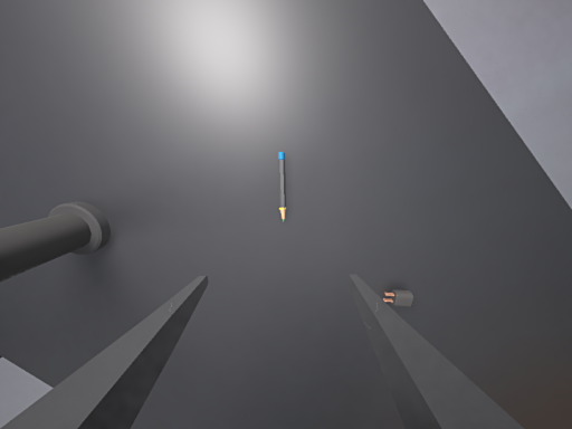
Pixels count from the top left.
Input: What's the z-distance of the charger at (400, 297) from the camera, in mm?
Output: approx. 358 mm
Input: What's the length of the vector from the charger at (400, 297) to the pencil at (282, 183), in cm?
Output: approx. 28.4 cm
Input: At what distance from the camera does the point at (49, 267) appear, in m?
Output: approx. 0.382 m
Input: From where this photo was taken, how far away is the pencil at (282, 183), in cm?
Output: approx. 32.3 cm
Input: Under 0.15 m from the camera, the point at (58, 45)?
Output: no
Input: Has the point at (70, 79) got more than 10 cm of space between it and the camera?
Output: yes
